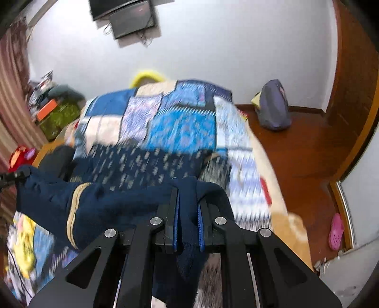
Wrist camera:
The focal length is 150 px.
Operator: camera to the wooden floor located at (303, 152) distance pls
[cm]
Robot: 91.7 centimeters
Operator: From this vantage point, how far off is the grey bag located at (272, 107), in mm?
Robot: 1046 millimeters
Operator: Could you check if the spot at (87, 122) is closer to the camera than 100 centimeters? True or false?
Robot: True
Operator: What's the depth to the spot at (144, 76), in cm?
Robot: 117.6 centimeters
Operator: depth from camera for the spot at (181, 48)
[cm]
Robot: 98.9 centimeters
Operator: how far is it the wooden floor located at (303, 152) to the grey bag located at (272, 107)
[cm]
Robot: 47.0 centimeters
